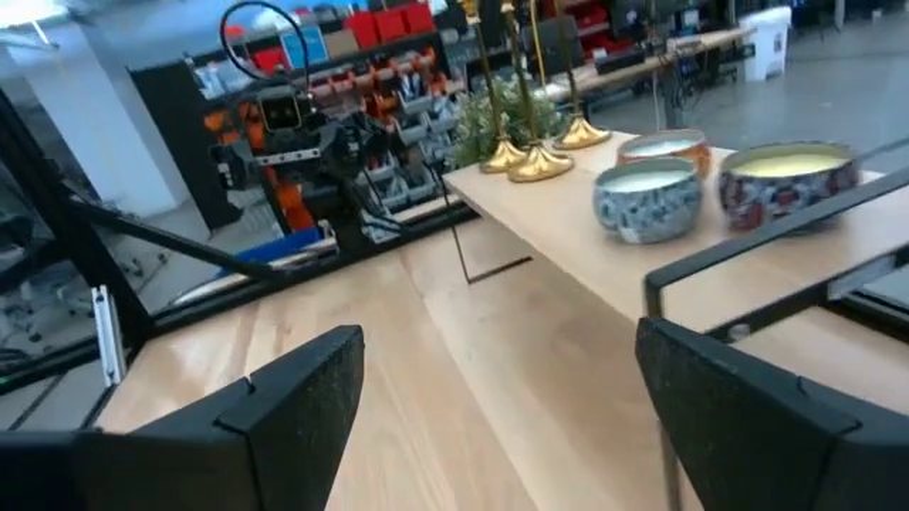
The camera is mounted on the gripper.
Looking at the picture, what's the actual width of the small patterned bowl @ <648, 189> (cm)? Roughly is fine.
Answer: 6
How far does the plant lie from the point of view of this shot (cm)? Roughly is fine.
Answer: 67
